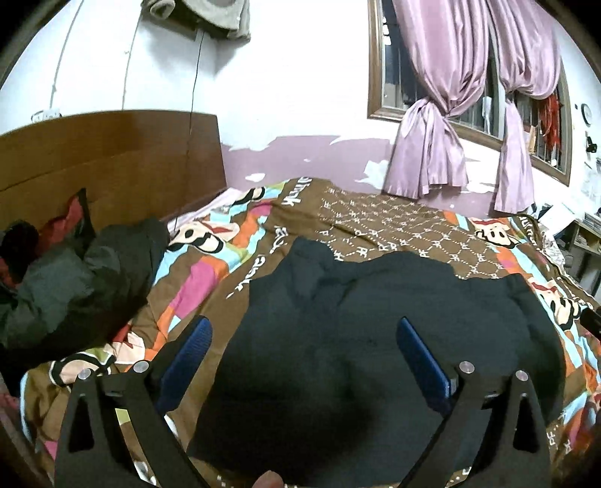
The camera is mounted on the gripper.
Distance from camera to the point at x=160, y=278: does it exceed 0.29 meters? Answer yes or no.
yes
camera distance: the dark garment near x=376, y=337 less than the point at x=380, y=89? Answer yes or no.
yes
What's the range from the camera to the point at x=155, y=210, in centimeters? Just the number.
76.7
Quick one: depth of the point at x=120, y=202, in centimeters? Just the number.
58.3
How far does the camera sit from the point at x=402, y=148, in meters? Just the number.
1.043
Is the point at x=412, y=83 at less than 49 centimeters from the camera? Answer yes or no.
no
